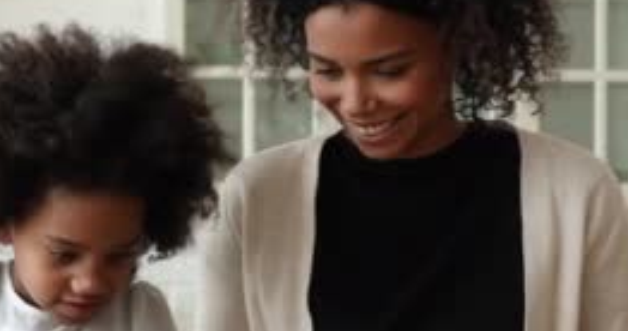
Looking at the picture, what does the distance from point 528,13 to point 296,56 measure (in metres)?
0.30

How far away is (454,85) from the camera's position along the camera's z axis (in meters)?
2.18

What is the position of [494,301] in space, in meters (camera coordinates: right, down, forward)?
(0.22, 0.17, 2.08)

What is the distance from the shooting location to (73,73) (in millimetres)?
1968

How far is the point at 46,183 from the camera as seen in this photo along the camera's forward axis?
1916 mm

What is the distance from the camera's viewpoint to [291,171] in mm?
2134

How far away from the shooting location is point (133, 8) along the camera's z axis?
163 inches

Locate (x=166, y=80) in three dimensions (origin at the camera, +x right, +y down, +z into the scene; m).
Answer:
(-0.18, -0.10, 2.01)

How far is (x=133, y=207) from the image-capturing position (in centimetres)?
190

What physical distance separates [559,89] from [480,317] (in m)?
1.98

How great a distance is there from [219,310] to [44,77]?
0.37m

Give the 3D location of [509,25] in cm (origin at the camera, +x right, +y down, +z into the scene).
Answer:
(24, -17, 211)

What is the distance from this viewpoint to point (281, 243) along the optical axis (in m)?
2.10

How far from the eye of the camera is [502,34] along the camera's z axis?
6.88 feet

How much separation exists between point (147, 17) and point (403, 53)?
2.24 meters

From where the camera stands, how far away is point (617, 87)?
13.2ft

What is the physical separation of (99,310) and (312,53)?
43 centimetres

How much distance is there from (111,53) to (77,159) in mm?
183
